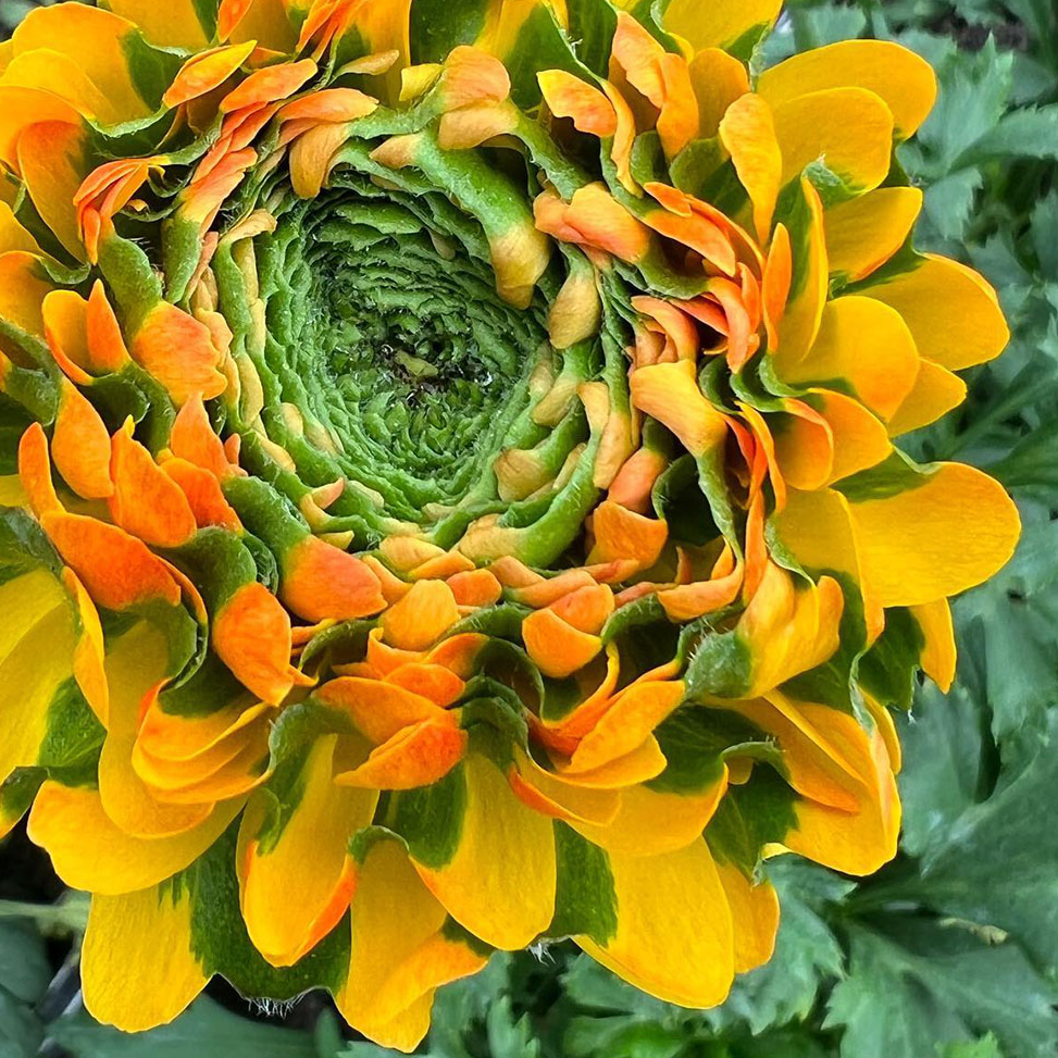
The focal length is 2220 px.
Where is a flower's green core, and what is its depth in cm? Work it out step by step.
Position in the image: (389, 349)
Endpoints: (315, 198), (470, 514)
Size in pixels = sqrt((470 - 315)^2 + (514 - 198)^2) = 352 px
True size ≈ 2.2 cm
Distance from the camera = focal length * true size / size in pixels = 2220 * 2.2 / 352 = 13.9 cm
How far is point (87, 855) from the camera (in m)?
0.127
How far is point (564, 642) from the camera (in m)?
0.125
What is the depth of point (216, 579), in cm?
12.7
